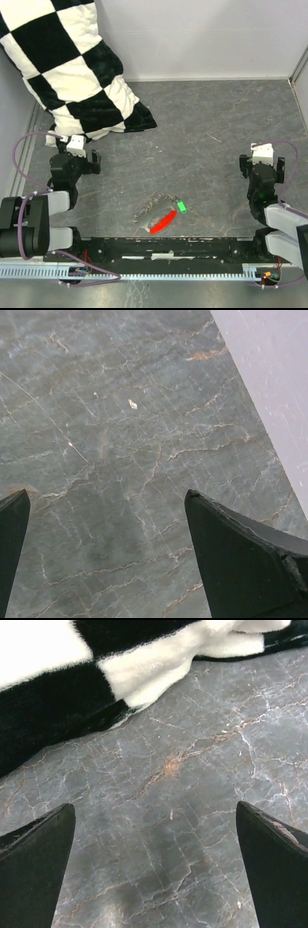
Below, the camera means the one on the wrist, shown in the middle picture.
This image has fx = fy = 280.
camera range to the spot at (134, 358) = 27 cm.
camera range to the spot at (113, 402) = 24 cm.
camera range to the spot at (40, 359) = 22 cm.
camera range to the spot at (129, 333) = 28 cm.
